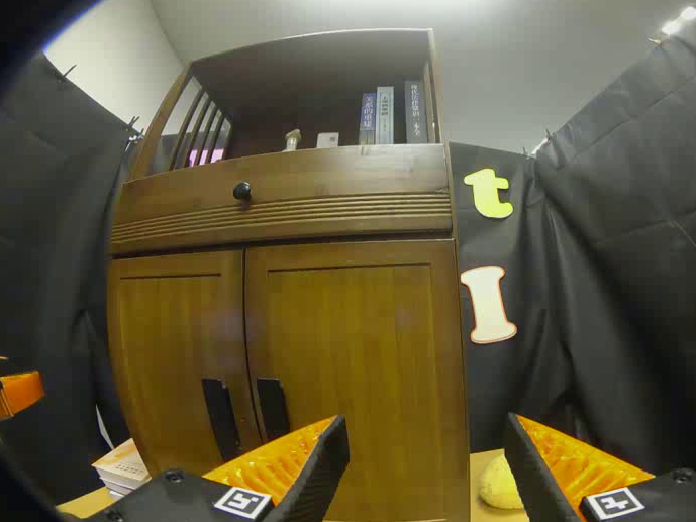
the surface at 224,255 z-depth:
0.427 m
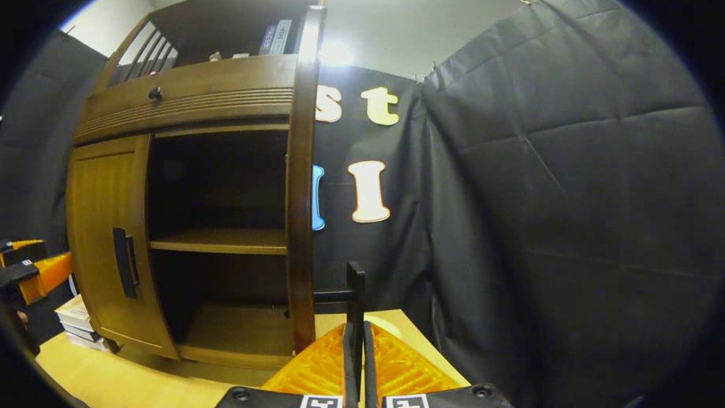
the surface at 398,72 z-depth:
1.365 m
